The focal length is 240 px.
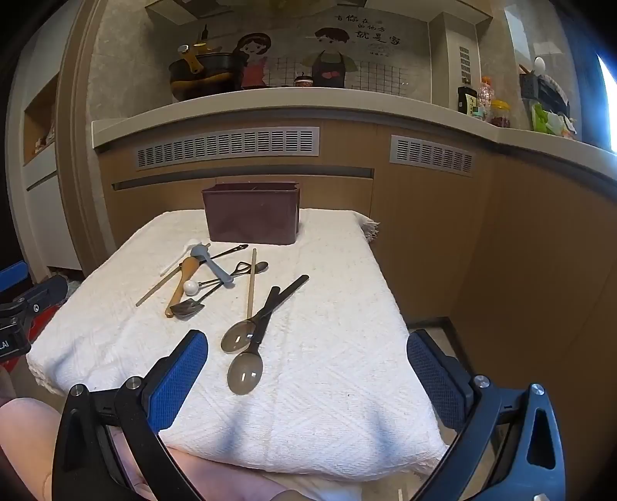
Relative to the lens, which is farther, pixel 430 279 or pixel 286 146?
pixel 430 279

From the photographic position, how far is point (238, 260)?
0.397m

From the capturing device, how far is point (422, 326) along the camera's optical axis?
899 millimetres

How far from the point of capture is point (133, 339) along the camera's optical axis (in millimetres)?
223

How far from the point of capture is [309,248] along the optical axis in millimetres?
435

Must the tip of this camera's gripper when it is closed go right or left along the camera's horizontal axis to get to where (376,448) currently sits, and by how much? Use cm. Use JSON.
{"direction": "right", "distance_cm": 5.4}

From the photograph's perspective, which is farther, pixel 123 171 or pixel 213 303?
pixel 123 171

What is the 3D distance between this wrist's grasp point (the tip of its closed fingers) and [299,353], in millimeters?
118

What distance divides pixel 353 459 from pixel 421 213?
0.669 m

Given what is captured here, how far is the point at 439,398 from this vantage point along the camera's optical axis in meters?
0.070

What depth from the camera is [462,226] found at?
0.657m

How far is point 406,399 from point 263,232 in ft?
1.186

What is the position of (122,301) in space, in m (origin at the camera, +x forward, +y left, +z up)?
(0.280, 0.283, -0.061)

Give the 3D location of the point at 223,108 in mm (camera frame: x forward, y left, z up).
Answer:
(498, 218, 399)

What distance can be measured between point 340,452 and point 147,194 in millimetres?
833

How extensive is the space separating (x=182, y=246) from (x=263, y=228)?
0.175m

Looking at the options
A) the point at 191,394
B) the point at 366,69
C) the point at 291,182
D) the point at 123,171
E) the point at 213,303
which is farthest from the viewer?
the point at 366,69

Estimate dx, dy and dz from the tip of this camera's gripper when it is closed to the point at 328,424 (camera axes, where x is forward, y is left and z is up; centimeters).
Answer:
(3.3, -1.7, -9.8)

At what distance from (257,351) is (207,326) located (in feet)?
0.249

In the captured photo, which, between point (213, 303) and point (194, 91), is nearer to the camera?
point (213, 303)

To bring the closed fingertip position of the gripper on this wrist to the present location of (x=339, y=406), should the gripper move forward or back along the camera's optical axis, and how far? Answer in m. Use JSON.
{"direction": "forward", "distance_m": 0.049}

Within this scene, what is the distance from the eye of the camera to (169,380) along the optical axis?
2.71 inches

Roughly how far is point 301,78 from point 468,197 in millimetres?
861

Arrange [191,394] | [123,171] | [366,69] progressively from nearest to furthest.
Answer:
[191,394] → [123,171] → [366,69]

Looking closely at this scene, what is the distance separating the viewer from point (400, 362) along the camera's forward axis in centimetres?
21.7

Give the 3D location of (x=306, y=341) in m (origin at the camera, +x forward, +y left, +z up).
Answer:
(0.247, 0.001, -0.086)

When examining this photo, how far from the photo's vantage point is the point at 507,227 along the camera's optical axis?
520 millimetres
